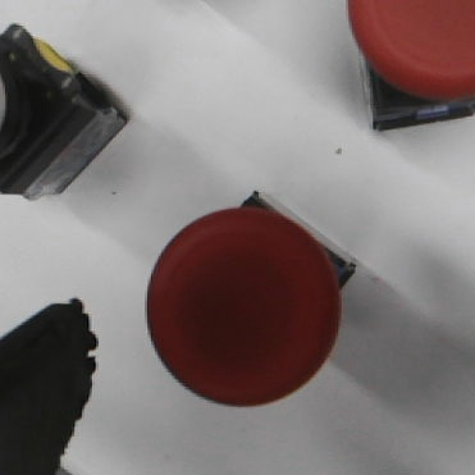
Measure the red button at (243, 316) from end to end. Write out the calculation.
Physical span ~ 3.8 cm
Endpoints: (243, 208), (243, 405)
Span in pixels = 405 - 208 = 197 px
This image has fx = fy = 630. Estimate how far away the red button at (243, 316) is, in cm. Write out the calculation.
Distance = focal length * physical span / span in pixels = 630 * 3.8 / 197 = 12.2 cm
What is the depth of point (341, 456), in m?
0.19
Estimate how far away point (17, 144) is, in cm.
15.9
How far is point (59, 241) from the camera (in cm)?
20.3
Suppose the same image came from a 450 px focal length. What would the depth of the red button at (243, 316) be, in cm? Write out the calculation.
Distance = focal length * physical span / span in pixels = 450 * 3.8 / 197 = 8.7 cm
